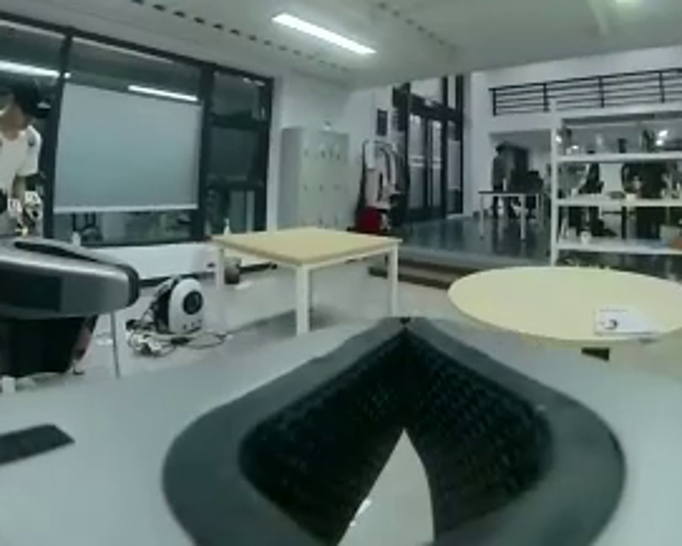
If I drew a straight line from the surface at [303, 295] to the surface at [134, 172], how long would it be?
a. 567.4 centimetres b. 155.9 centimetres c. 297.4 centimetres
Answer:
c.
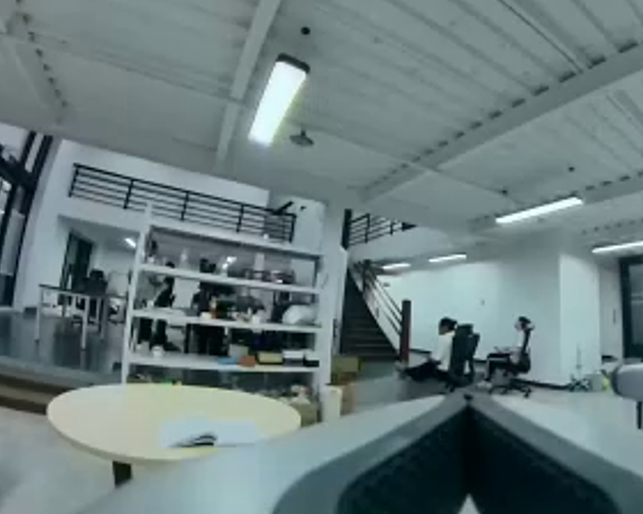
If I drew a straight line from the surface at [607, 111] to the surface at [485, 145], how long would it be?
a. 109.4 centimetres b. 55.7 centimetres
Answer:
a.
